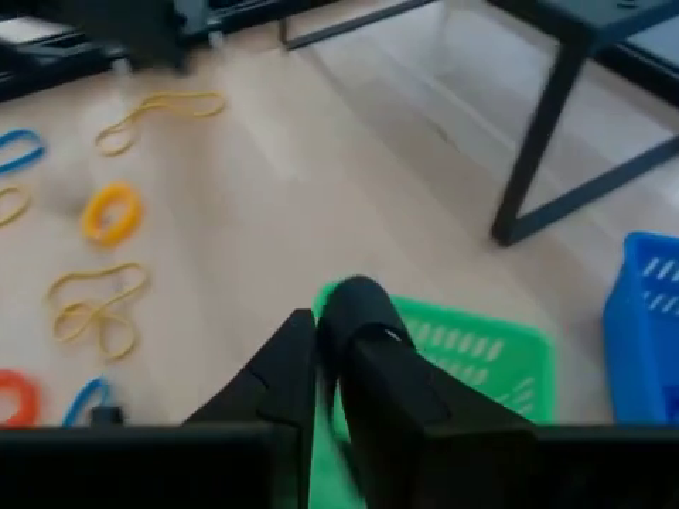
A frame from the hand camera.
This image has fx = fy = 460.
> Check whether the green basket at x=494, y=352 sits less than 12 cm away from the jaw tips. Format: JSON
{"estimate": false}
> The blue basket at x=674, y=304 — how far ahead of the fingertips along the approach axis, in centimeters? Format: JSON
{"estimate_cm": 14.4}
> Which way to the blue basket at x=674, y=304 from the tool tip, left or right? Format: JSON
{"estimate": "right"}
